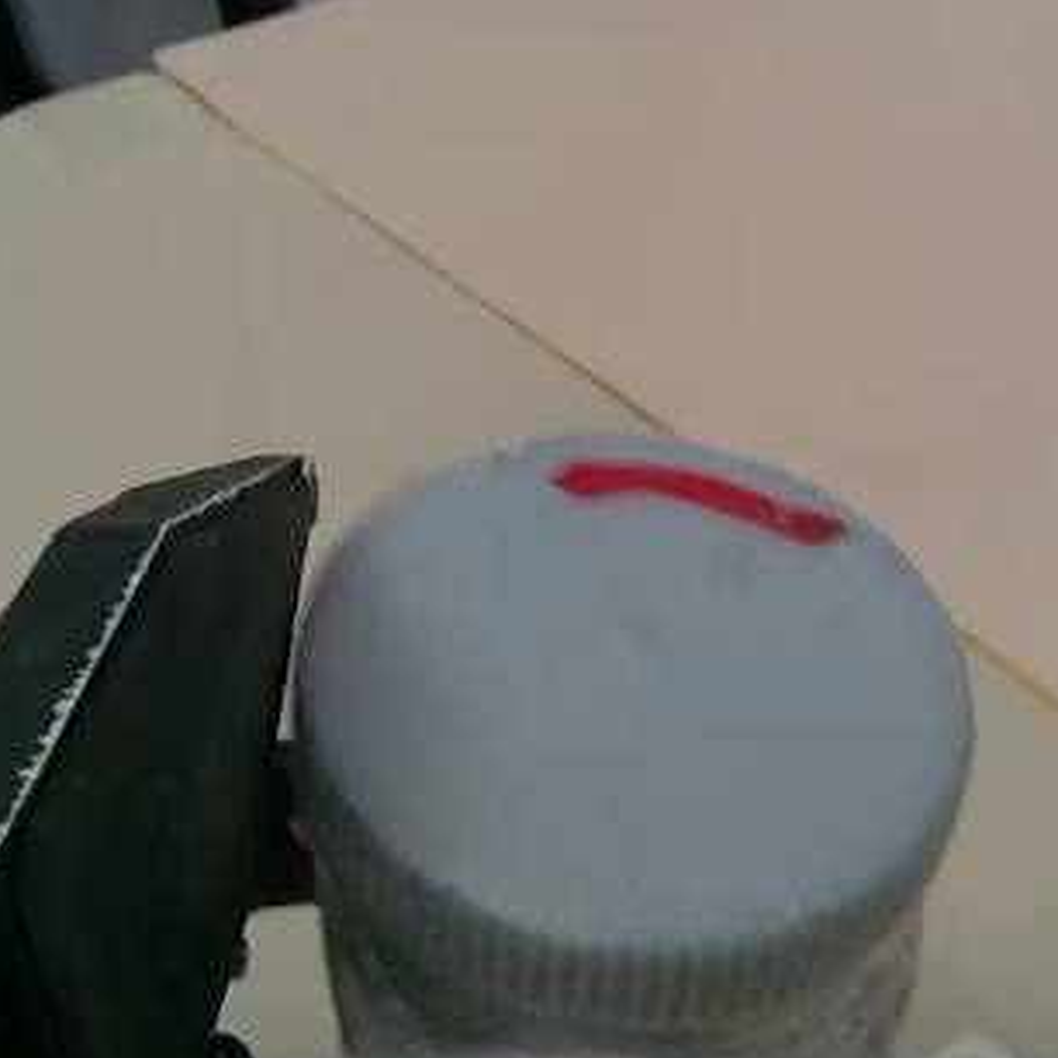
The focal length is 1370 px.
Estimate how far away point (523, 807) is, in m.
0.081
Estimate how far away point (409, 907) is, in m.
0.079
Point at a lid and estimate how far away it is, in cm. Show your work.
Pixel: (630, 672)
Edge pixels: (302, 729), (969, 729)
Span in the image = 969 - 302 = 667 px
Physical span ≈ 4.3 cm
Distance = focal length · physical span / span in the image = 1370 · 4.3 / 667 = 8.8 cm
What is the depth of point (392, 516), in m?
0.101
